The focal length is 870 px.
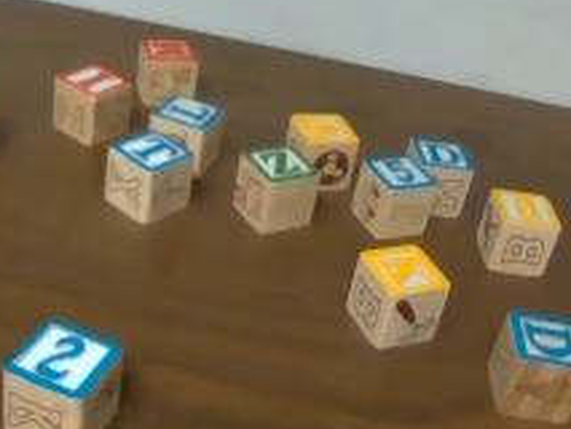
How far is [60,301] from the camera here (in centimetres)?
36.0

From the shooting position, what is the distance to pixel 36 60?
0.533m

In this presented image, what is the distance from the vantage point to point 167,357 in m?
0.344

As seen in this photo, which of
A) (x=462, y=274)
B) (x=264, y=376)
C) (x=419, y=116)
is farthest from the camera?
(x=419, y=116)

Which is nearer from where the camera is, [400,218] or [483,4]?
[400,218]

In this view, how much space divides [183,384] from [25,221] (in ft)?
0.395

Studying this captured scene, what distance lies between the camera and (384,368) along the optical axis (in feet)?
1.178

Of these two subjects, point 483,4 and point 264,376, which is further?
point 483,4

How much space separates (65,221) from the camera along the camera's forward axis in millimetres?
404

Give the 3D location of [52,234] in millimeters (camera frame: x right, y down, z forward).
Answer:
(-105, 9, 395)

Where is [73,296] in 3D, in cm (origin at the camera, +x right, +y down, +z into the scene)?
(-8.7, 3.4, 36.3)

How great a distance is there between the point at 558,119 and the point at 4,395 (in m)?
0.433

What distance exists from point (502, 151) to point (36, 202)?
28.6 cm

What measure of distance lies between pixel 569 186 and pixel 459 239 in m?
0.114

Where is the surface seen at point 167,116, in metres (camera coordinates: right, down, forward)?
(-0.059, -0.049, 0.436)

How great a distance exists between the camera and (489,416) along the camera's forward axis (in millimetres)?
347

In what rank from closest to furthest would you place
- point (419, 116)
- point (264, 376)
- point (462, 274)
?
point (264, 376) < point (462, 274) < point (419, 116)

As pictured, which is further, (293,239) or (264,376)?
(293,239)

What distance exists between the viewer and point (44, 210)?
1.343 feet

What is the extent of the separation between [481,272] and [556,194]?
10.9cm

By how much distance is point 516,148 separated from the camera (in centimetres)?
54.8

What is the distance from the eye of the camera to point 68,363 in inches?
11.50

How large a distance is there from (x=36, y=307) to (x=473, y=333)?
7.38 inches
